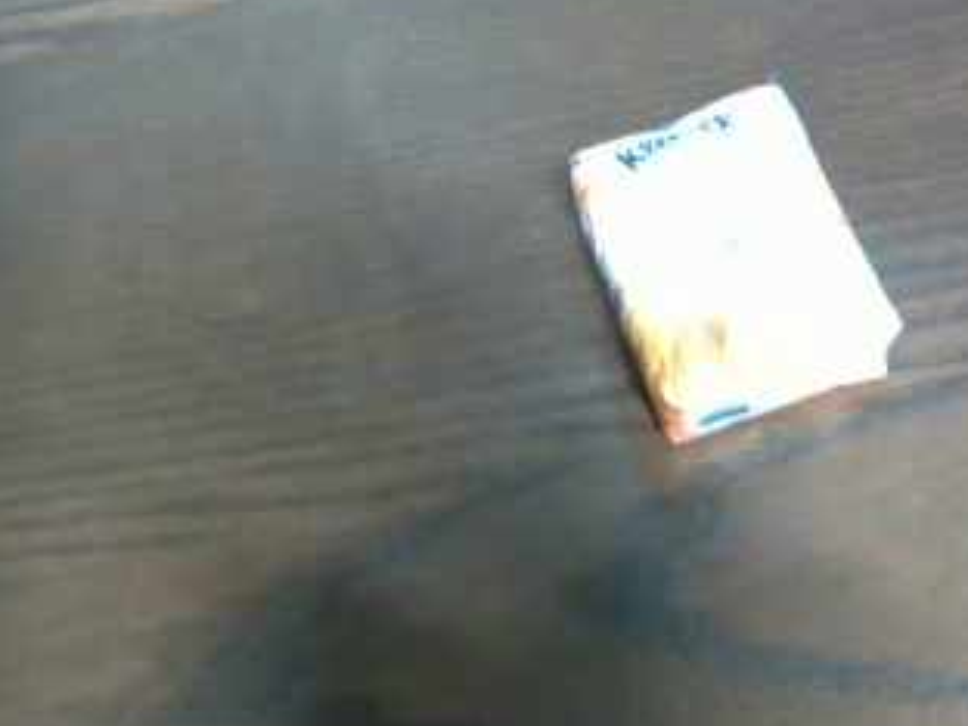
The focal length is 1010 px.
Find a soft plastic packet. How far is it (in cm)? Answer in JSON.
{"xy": [764, 324], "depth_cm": 22.4}
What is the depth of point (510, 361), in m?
0.256
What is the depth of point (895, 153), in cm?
25.9
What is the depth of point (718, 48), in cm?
28.0
